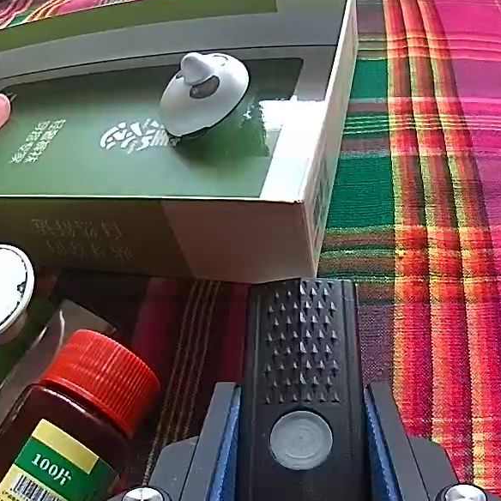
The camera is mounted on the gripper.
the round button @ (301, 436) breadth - 1.4 centimetres
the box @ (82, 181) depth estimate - 20.1 centimetres
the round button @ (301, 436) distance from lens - 10.9 centimetres
